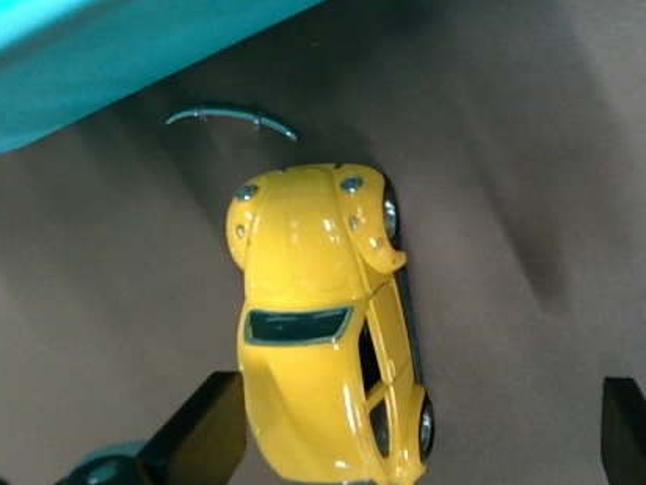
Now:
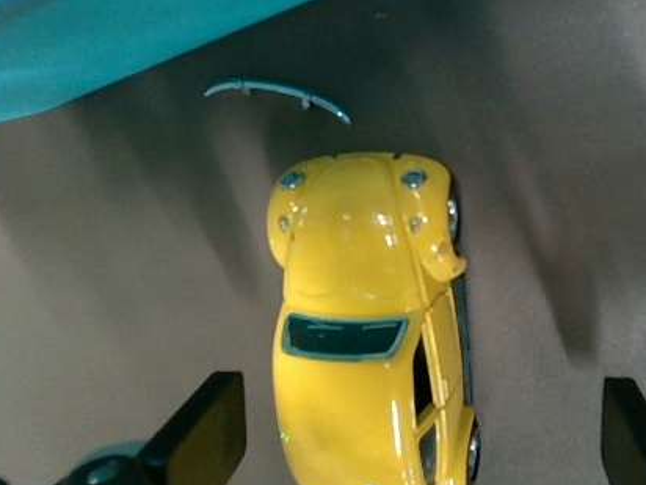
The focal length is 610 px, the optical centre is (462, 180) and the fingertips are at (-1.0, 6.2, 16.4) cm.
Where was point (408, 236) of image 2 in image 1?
[349, 235]
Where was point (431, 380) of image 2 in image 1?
[379, 360]
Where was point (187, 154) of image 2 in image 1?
[153, 176]
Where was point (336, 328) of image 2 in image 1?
[291, 319]
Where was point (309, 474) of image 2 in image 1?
[276, 451]
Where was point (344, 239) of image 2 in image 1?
[293, 242]
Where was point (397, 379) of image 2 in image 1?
[345, 360]
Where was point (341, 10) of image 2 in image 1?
[290, 38]
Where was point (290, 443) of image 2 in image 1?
[257, 423]
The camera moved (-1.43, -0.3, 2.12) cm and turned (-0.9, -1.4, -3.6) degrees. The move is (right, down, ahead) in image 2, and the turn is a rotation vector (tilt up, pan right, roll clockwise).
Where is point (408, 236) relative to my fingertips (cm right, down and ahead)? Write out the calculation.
Match in image 1: (349, 235)
Lens distortion: small
Without the rotation = (349, 235) rotated by (0.9, 1.4, 3.6) degrees = (362, 218)
Disparity in x = 362 − 408 = -46 px
Pixels from centre = 362 − 462 = -100 px
Depth = (focal length × move right − pixels from centre × move ahead) ÷ disparity = (610 × (-1.43) − (-100) × 2.12) ÷ (-46) = (-872.3 − (-212)) ÷ (-46) = -660.3 ÷ (-46) = 14.4 cm
Right of the camera = (x − centre x) × depth ÷ focal length = (408 − 462) × 14.4 ÷ 610 = -1.3 cm
Down from the camera = (y − centre y) × depth ÷ focal length = (236 − 180) × 14.4 ÷ 610 = 1.3 cm
From the fingertips = (right, down, depth) − fingertips = (-1.3, 1.3, 14.4) − (-1.0, 6.2, 16.4) = (-0.3, -4.9, -2.0) cm
Would the fingertips close on that exact spot? no
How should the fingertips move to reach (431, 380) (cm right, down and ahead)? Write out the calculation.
Match in image 1: (379, 360)
Lens distortion: small
Without the rotation = (379, 360) rotated by (0.9, 1.4, 3.6) degrees = (384, 344)
Disparity in x = 384 − 431 = -47 px
Pixels from centre = 384 − 462 = -78 px
Depth = (focal length × move right − pixels from centre × move ahead) ÷ disparity = (610 × (-1.43) − (-78) × 2.12) ÷ (-47) = (-872.3 − (-165.36)) ÷ (-47) = -706.94 ÷ (-47) = 15.0 cm
Right of the camera = (x − centre x) × depth ÷ focal length = (431 − 462) × 15.0 ÷ 610 = -0.8 cm
Down from the camera = (y − centre y) × depth ÷ focal length = (380 − 180) × 15.0 ÷ 610 = 4.9 cm
From the fingertips = (right, down, depth) − fingertips = (-0.8, 4.9, 15.0) − (-1.0, 6.2, 16.4) = (0.2, -1.3, -1.4) cm
Would the fingertips close on that exact spot? maybe
